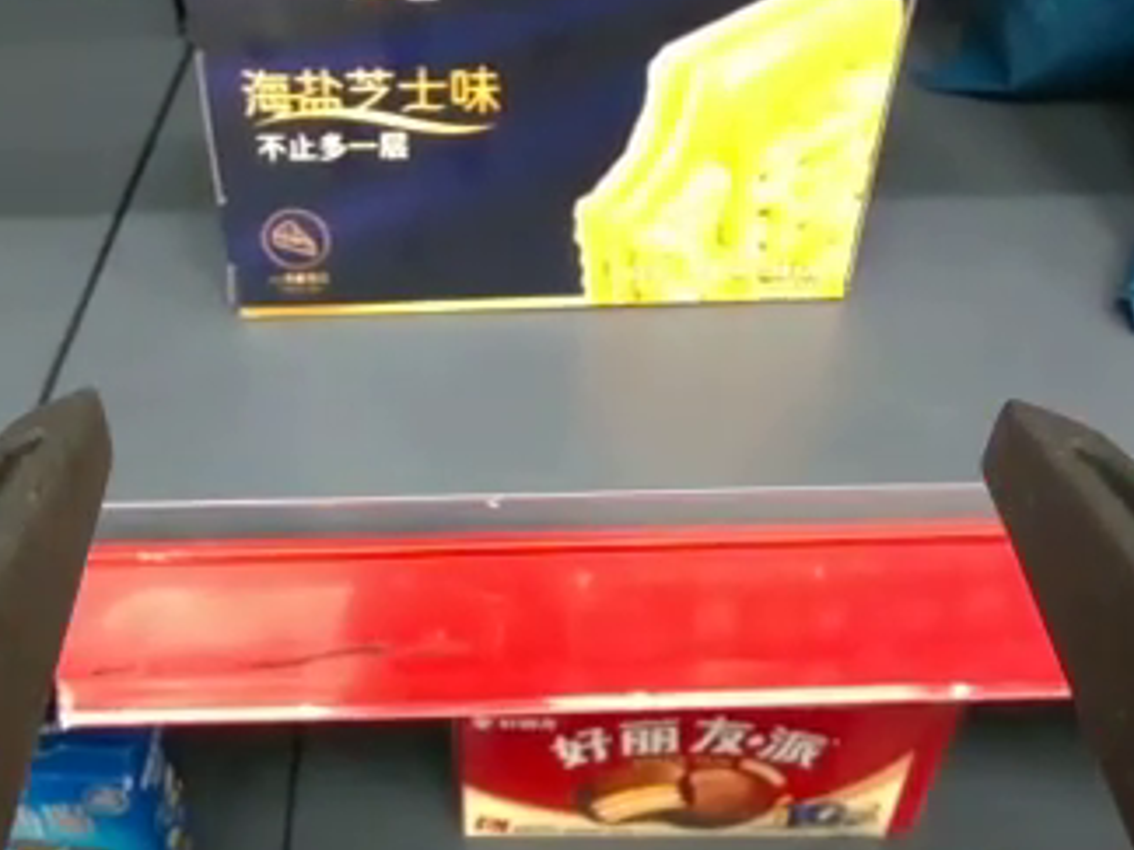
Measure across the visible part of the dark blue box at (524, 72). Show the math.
Actual span ≈ 16.4 cm
Endpoints: (202, 81), (902, 62)
Apparent span = √((902 − 202)² + (81 − 62)²) = 700 px
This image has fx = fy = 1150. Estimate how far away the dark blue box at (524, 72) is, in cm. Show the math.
Distance from the camera = focal length × actual span ÷ apparent span = 1150 × 16.4 ÷ 700 = 26.9 cm
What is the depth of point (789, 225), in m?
0.296
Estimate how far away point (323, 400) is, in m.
0.278
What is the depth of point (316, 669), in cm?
25.3
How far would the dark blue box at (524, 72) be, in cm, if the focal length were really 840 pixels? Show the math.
Distance from the camera = focal length × actual span ÷ apparent span = 840 × 16.4 ÷ 700 = 19.7 cm
